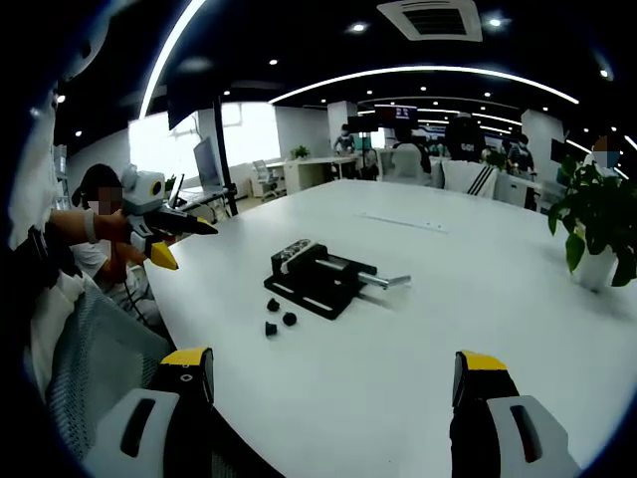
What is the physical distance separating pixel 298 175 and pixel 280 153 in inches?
66.69

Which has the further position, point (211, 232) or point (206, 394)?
point (211, 232)

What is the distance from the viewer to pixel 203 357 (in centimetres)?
8.6

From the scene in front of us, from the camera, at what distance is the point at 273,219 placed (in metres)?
0.684

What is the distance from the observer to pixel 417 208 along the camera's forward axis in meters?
0.684

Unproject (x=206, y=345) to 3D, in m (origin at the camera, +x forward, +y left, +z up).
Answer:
(0.235, 0.169, -0.126)

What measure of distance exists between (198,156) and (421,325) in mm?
1116

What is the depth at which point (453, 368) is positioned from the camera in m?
0.180

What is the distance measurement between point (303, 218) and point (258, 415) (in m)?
0.573

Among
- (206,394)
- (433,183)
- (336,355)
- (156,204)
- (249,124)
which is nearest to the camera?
(206,394)

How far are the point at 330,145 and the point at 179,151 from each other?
427.9cm

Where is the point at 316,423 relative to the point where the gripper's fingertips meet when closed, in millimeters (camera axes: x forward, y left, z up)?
(24, 17, -97)

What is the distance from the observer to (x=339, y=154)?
4161 millimetres

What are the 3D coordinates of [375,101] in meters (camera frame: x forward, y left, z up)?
(4.789, -1.321, 4.364)

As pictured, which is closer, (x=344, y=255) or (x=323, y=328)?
(x=323, y=328)

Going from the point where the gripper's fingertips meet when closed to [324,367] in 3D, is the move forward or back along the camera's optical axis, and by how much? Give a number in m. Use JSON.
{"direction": "forward", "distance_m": 0.083}

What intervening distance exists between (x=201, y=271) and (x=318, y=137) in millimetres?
6341

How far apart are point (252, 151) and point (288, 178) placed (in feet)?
4.693

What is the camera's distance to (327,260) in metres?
0.368

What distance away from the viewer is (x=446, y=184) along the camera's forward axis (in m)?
0.958

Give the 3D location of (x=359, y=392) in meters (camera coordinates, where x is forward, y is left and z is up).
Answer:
(0.177, -0.030, -0.140)

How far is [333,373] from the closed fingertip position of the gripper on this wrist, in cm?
10.1

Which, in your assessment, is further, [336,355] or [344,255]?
[344,255]

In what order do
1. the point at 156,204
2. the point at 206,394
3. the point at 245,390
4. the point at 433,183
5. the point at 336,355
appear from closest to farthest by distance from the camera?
the point at 206,394 → the point at 245,390 → the point at 336,355 → the point at 156,204 → the point at 433,183

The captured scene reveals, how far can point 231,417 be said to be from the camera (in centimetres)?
14.9

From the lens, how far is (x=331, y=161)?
136.31 inches

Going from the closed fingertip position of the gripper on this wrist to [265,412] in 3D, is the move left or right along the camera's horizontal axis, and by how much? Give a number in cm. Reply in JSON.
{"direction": "left", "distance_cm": 6.8}
